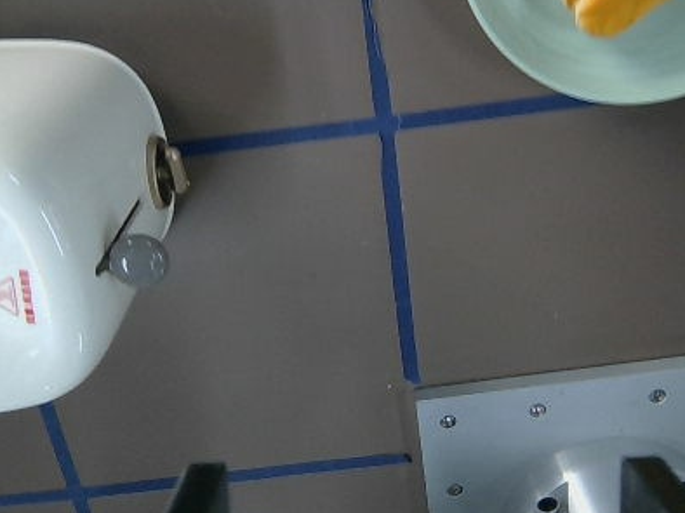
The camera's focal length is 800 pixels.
camera depth of the spot at pixel [287, 61] ... 436 mm
depth at the spot at pixel [119, 489] ... 585 mm
the spot at pixel [416, 301] depth ... 510 mm
Distance (the spot at pixel [578, 484], the spot at pixel [543, 324]) ... 119 mm
